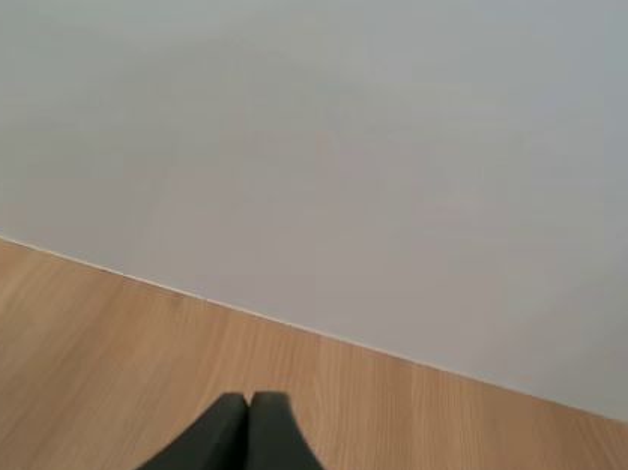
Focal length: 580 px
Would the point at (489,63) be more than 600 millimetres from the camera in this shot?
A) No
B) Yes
A) No
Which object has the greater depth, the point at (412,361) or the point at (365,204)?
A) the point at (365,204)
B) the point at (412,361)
B) the point at (412,361)
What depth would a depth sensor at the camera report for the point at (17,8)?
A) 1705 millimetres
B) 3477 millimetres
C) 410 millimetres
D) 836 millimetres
C) 410 millimetres
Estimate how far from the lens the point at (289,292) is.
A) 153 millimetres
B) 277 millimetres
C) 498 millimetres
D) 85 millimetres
C) 498 millimetres
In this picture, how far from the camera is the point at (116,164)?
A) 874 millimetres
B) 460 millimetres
B) 460 millimetres
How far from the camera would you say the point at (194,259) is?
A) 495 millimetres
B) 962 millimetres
A) 495 millimetres
